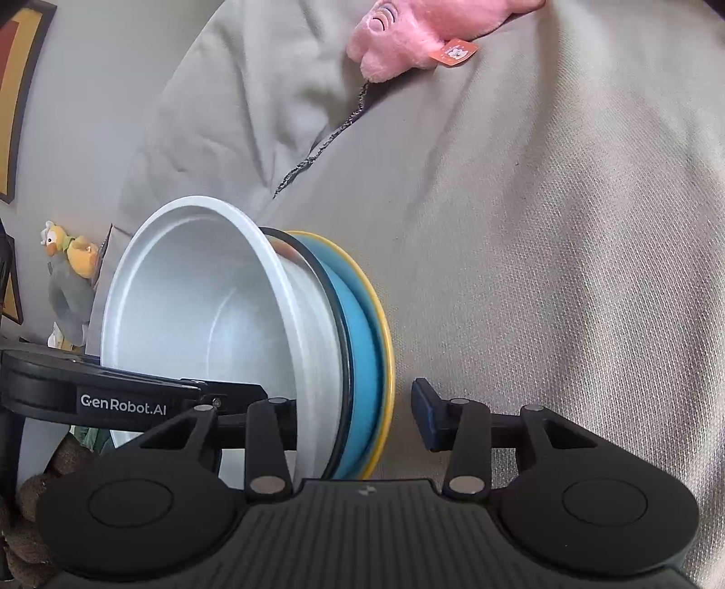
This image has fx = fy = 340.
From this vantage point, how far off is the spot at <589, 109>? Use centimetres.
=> The spot at <589, 109> sits about 13.3 cm away.
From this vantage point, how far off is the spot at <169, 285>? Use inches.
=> The spot at <169, 285> sits about 5.7 in away.
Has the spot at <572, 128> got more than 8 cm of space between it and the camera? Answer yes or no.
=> yes
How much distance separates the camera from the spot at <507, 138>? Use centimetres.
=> Roughly 18.0 cm from the viewpoint.
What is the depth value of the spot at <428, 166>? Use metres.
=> Depth: 0.230 m.
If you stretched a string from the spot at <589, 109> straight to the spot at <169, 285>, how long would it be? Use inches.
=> Approximately 9.5 in.
